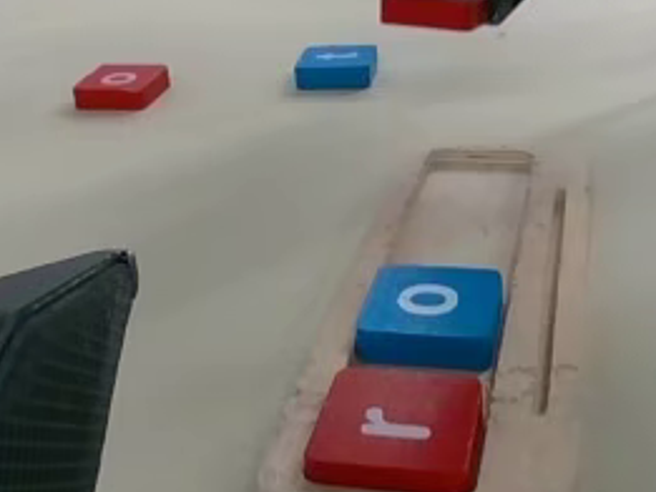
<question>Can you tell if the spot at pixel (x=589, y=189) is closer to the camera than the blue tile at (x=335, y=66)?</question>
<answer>yes</answer>
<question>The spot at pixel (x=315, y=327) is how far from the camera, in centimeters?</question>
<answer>It's 24.9 cm away.</answer>
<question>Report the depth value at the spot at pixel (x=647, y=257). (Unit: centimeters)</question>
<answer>I'd estimate 26.5 cm.</answer>
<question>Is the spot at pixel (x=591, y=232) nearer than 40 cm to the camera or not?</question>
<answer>yes</answer>
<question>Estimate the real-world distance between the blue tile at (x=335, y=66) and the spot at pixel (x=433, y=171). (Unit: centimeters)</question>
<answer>Estimated: 9.3 cm.</answer>
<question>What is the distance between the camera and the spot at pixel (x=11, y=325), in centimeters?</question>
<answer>7.5 cm or so.</answer>
